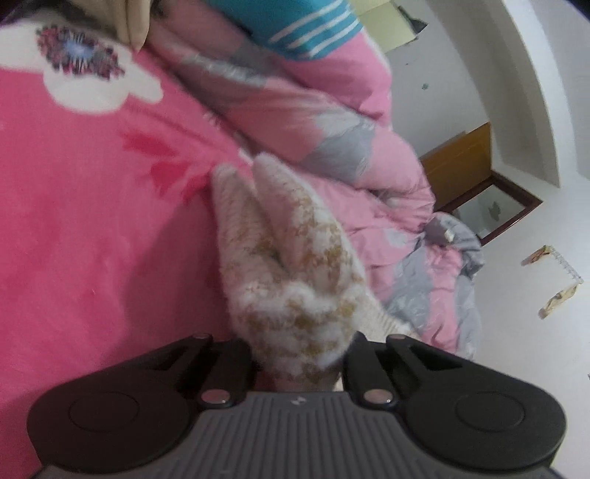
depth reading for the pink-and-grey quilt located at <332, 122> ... 46.2 cm.
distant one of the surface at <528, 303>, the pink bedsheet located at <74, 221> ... The surface at <528, 303>.
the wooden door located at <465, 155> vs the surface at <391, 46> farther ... The wooden door located at <465, 155>.
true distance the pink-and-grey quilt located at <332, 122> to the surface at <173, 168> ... 32.2 cm.
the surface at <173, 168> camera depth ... 25.3 cm.
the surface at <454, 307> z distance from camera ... 70.1 cm.
